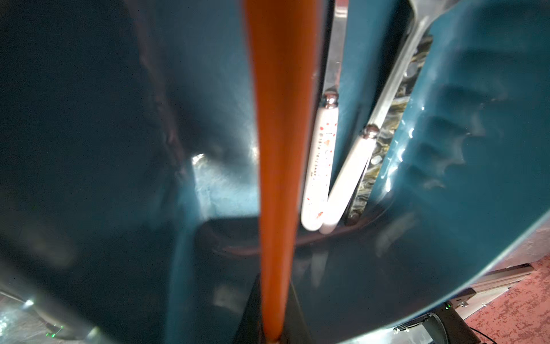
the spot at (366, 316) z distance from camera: 11 centimetres
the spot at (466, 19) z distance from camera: 8 centimetres
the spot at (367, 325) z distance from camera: 11 centimetres
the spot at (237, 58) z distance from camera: 8 centimetres
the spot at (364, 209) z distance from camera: 15 centimetres
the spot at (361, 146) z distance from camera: 10 centimetres
